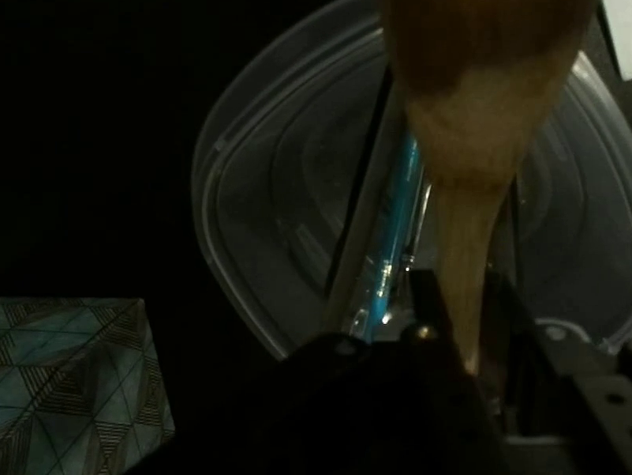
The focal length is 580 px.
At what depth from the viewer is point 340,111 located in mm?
278

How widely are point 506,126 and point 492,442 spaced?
0.087 meters

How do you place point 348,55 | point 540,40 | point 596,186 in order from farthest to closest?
point 596,186
point 348,55
point 540,40

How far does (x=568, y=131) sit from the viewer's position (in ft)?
0.685

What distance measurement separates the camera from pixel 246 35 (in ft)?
0.897

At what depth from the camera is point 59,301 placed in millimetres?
350

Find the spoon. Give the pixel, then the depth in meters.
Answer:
(472, 142), 0.148 meters

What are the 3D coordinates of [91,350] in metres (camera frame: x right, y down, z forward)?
(-0.114, 0.058, 0.302)

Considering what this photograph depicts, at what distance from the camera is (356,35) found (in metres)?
0.182

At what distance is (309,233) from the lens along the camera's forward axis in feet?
0.965

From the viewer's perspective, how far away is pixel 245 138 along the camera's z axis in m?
0.208

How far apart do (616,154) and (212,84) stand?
18.5 centimetres

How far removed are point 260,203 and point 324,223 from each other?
0.174ft

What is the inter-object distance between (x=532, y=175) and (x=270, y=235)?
12.4 centimetres

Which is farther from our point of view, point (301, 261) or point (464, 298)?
point (301, 261)

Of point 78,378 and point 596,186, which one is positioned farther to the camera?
point 78,378

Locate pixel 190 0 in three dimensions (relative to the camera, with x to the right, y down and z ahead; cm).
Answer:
(-5.7, -10.9, 27.3)

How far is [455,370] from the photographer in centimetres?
10.6
